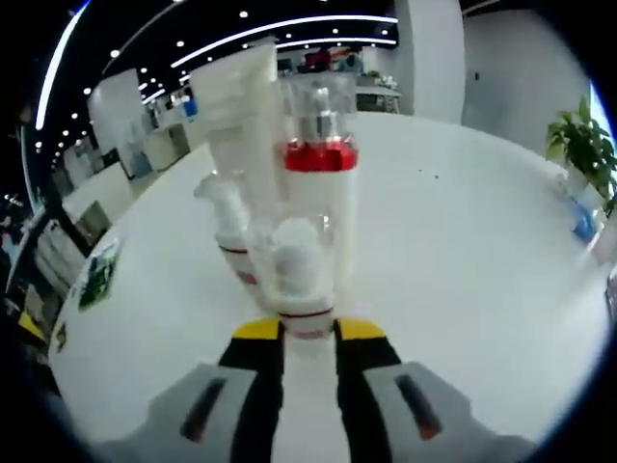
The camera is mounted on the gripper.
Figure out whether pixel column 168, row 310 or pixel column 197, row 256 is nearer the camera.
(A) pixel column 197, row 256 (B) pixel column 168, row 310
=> (B)
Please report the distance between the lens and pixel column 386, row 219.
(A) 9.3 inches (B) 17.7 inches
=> (A)
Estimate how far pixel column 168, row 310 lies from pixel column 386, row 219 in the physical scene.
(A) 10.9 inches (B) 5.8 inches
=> (A)
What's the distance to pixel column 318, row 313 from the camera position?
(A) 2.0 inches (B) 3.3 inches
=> (B)
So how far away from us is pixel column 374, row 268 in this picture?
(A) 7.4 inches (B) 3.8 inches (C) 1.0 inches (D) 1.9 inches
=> (A)
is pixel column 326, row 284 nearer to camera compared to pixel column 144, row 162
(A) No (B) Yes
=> (B)
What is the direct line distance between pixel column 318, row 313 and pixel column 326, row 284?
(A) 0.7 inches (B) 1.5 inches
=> (A)
